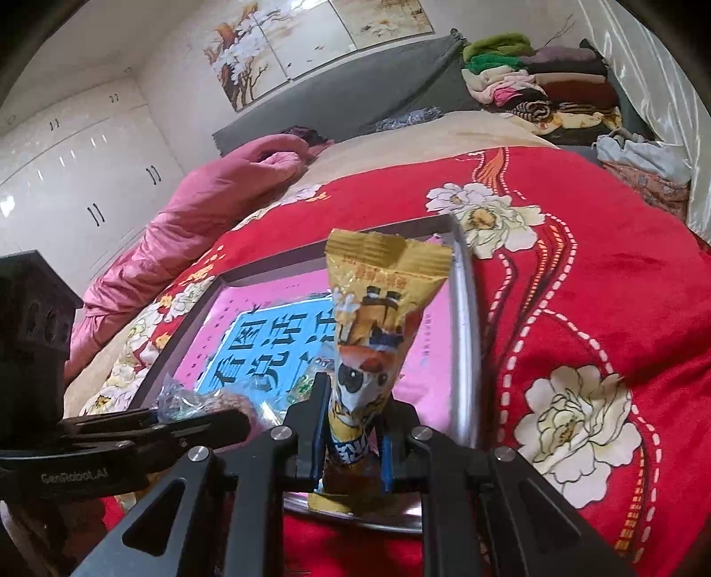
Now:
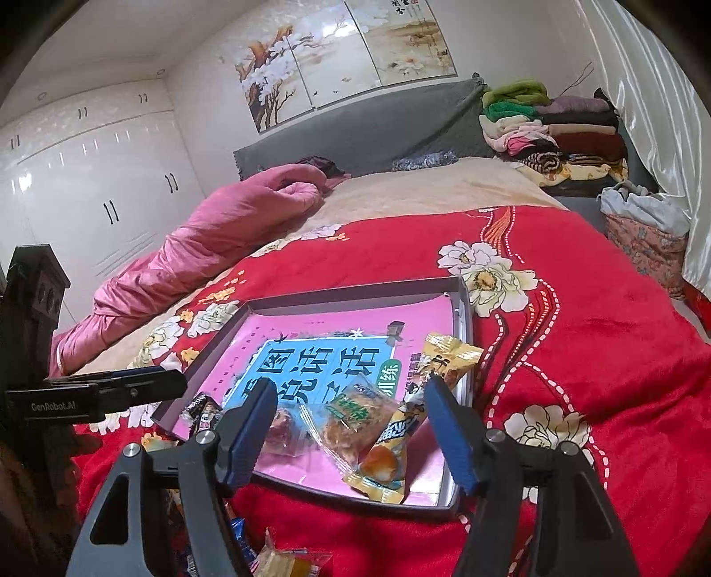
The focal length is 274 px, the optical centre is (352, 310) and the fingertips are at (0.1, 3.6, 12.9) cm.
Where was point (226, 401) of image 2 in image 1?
[198, 387]
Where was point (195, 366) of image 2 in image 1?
[167, 352]
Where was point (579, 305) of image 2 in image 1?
[599, 239]
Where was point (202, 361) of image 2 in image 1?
[174, 345]
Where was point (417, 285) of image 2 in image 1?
[401, 228]
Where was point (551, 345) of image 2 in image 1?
[573, 287]
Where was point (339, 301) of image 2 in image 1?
[316, 258]
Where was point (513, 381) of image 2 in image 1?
[532, 335]
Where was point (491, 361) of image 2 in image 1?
[500, 311]
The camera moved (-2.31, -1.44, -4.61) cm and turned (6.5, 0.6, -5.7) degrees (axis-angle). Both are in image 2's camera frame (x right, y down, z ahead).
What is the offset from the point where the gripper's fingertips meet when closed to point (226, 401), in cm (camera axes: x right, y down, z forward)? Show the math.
Match in image 1: (198, 387)
Lens distortion: too large to triangulate
Estimated depth ≈ 26.2 cm
Right of the camera ≈ -13.7 cm
Down from the camera ≈ 9.9 cm
Offset = (right, down, depth) − fingertips = (-13.7, 9.9, 26.2) − (0.1, 3.6, 12.9) = (-13.8, 6.3, 13.3) cm
Between the fingers? no
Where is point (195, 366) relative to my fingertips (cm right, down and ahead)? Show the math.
Match in image 1: (167, 352)
Lens distortion: too large to triangulate
Estimated depth ≈ 29.4 cm
Right of the camera ≈ -19.5 cm
Down from the camera ≈ 7.0 cm
Offset = (right, down, depth) − fingertips = (-19.5, 7.0, 29.4) − (0.1, 3.6, 12.9) = (-19.6, 3.4, 16.5) cm
Between the fingers? no
